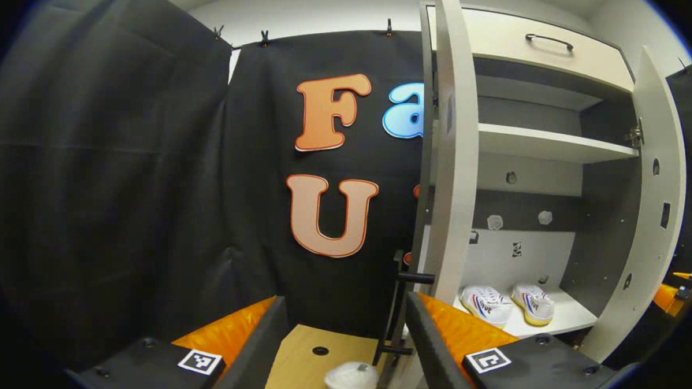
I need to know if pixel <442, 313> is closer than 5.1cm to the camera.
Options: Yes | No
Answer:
No
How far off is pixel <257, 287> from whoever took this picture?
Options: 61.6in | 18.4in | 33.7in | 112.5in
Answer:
33.7in
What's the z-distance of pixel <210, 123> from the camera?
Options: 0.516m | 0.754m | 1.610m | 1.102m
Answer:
0.754m
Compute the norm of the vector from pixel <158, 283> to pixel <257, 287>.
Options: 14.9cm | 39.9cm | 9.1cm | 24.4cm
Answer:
39.9cm
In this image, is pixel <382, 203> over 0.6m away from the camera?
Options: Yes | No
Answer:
Yes
